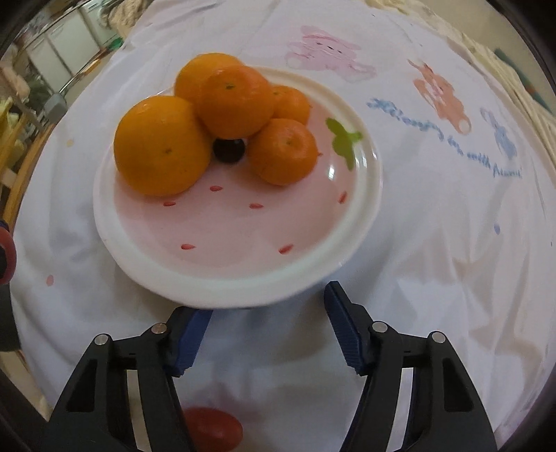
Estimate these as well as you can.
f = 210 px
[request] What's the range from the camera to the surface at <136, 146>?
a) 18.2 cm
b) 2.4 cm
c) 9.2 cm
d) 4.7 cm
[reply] c)
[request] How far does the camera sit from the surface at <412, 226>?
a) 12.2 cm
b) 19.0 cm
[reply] a)
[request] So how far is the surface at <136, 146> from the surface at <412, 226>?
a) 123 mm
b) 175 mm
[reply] b)
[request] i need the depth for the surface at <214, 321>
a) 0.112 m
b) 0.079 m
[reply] a)
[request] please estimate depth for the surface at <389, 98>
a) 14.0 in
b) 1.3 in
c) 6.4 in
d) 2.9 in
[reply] c)
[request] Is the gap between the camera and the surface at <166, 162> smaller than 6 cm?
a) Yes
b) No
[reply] b)
